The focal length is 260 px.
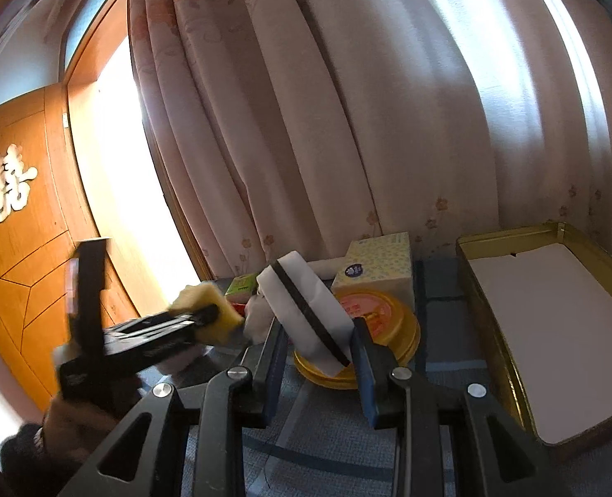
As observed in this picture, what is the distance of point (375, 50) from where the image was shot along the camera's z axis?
0.821 ft

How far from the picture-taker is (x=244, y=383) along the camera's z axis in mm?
72

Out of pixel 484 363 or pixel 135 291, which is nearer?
pixel 484 363

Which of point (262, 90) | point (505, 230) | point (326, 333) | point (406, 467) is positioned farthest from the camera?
point (262, 90)

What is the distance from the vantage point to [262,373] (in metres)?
0.080

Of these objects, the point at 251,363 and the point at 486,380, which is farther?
the point at 486,380

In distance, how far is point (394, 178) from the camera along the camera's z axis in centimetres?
33.7

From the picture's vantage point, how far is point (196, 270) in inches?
25.37

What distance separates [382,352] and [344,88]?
0.333 m

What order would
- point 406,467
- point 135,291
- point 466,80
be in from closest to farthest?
point 406,467 < point 466,80 < point 135,291

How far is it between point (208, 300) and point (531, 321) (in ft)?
1.093

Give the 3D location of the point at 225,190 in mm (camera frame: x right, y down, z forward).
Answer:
(-148, -107, 442)

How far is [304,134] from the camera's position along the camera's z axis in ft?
1.111

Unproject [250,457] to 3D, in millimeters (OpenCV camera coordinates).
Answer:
(-49, 174, 156)

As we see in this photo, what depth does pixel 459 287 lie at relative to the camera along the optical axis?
0.925ft

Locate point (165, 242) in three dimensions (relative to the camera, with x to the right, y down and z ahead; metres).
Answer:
(-0.714, -0.038, 1.158)

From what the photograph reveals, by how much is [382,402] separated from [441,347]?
188 millimetres

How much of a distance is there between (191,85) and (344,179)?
33.6 cm

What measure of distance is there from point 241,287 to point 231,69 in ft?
1.206

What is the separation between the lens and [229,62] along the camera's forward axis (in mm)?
315

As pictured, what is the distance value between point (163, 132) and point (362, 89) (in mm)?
357

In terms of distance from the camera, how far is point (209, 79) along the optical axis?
31.5 cm

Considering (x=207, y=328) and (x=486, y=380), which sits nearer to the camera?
(x=486, y=380)
